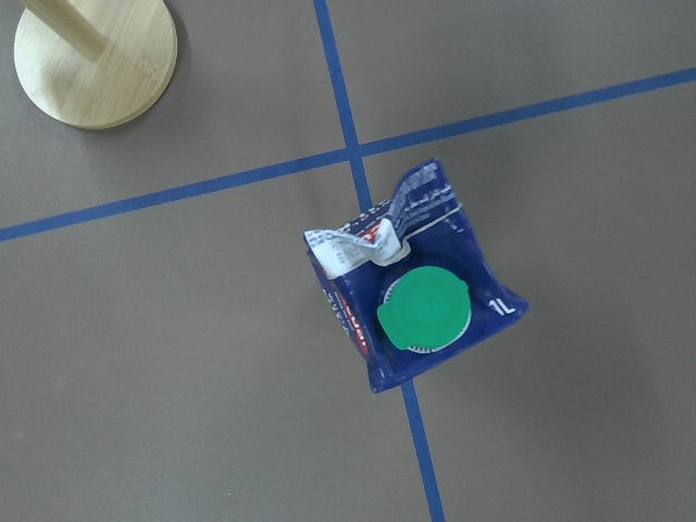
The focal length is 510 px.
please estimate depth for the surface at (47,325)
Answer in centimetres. The camera is 39.1 cm from the surface at (47,325).
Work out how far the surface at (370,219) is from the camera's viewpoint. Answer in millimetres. Depth: 242 mm.
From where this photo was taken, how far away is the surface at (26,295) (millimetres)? About 393 mm from the camera.
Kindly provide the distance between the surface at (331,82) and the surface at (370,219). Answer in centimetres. Approximately 19.5 cm.
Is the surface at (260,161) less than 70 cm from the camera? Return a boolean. true
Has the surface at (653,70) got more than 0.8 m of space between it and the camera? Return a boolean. false
